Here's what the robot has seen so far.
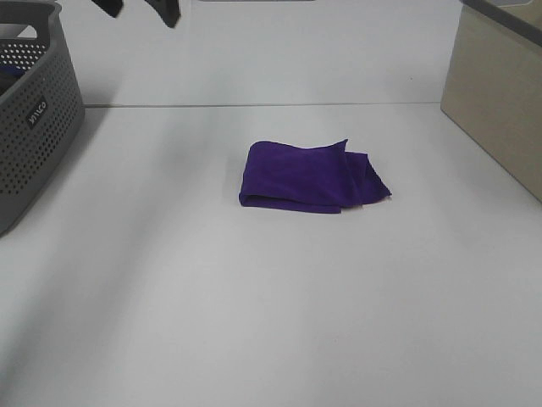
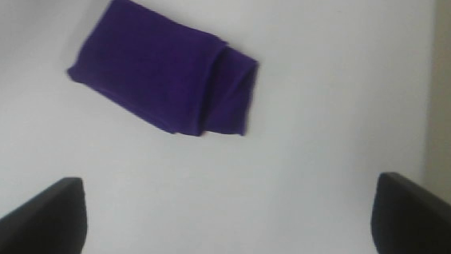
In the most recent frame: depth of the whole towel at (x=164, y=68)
45.5 centimetres
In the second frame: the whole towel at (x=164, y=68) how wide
12.2 centimetres
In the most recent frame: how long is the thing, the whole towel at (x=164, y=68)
20.3 centimetres
